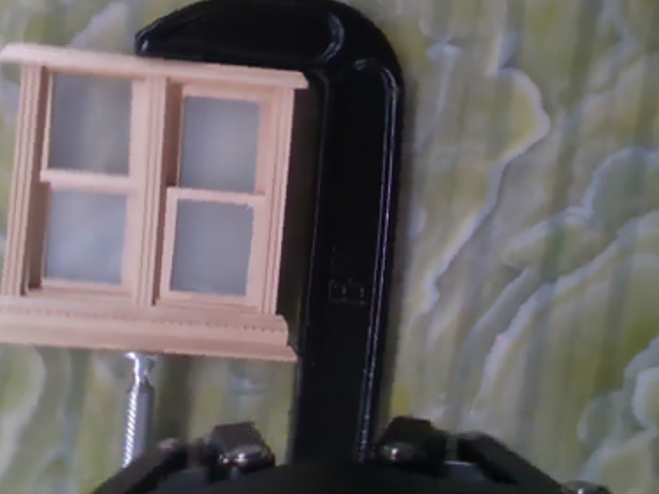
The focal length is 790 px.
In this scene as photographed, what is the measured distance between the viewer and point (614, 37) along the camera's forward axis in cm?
42.5

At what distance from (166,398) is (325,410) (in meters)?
0.084

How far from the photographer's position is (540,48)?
42.3 centimetres

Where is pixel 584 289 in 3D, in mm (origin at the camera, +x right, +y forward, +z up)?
(138, 431, -23)

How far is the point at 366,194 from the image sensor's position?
409 millimetres

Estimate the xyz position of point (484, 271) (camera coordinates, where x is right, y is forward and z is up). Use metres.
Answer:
(0.083, 0.427, -0.013)

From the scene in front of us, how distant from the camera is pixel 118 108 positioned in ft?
1.325

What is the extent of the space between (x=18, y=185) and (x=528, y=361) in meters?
0.279

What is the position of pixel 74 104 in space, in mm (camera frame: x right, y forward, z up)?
(-129, 400, 72)

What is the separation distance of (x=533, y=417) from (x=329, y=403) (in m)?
0.112

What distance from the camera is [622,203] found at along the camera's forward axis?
43.0 centimetres

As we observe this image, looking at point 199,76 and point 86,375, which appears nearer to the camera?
point 199,76

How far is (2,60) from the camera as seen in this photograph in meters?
0.404

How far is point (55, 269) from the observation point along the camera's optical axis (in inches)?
16.08

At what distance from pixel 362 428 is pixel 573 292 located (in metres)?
0.135

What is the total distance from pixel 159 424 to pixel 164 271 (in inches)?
3.20

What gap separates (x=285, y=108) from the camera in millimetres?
393

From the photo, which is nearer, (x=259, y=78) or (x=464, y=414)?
(x=259, y=78)

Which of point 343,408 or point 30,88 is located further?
point 343,408

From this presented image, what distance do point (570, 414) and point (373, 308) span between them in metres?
0.125

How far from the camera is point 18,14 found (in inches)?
15.90
